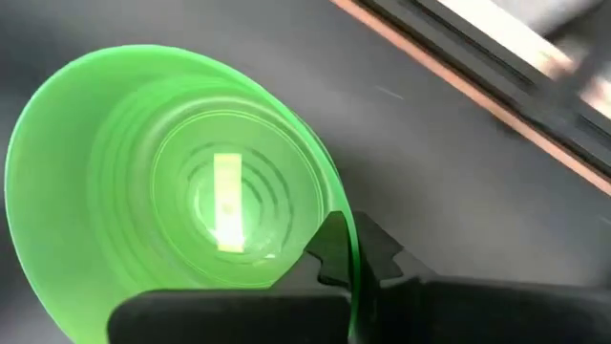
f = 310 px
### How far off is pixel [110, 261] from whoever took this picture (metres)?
It's about 0.140 metres away.

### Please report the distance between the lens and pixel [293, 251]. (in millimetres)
Close to 145 millimetres.

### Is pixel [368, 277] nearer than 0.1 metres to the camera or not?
Yes.

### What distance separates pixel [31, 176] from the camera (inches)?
Depth: 4.7 inches.

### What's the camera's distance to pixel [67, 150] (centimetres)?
Approximately 12.5 centimetres.

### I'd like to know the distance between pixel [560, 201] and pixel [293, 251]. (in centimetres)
I'd say 12.1 centimetres.

